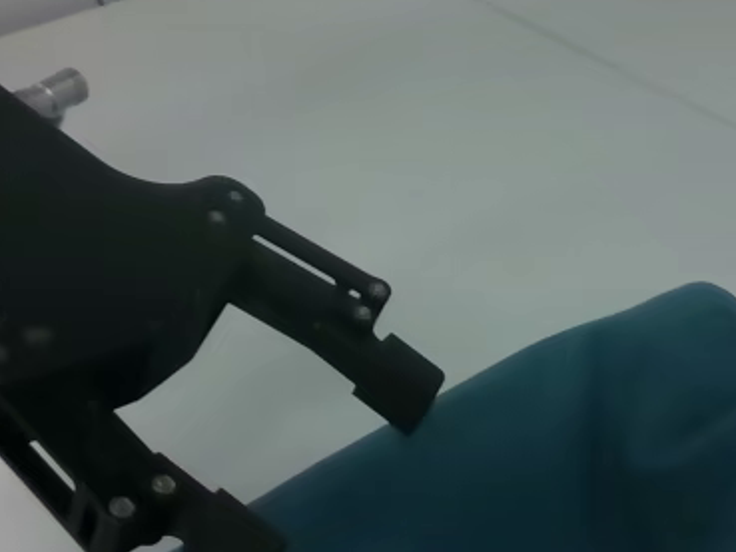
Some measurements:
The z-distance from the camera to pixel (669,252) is 49.4 cm.
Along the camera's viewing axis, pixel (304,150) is 60.9 cm out.
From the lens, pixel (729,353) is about 42.9 cm away.
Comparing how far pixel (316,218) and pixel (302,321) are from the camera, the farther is pixel (316,218).
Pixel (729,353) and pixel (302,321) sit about 18.3 cm from each other.
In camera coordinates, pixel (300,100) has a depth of 65.7 cm.
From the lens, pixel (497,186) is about 55.8 cm away.
